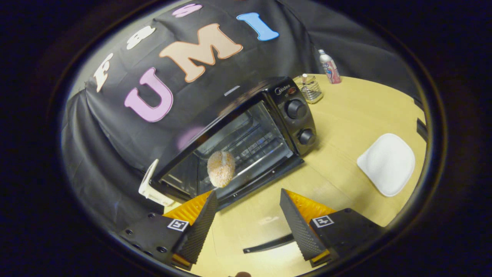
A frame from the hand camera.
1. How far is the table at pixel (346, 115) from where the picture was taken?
Roughly 276 mm from the viewpoint.
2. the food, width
That'd be about 52 mm.
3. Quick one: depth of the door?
243 mm.
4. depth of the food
Close to 214 mm.
